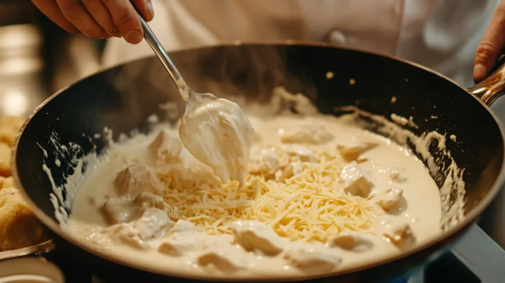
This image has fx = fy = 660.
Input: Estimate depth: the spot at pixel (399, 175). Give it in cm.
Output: The camera is 43.6 centimeters from the spot at pixel (399, 175).
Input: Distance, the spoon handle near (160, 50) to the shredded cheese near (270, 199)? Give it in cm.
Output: About 11.6 centimeters.
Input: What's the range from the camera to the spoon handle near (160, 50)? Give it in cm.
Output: Looks like 41.1 centimeters.
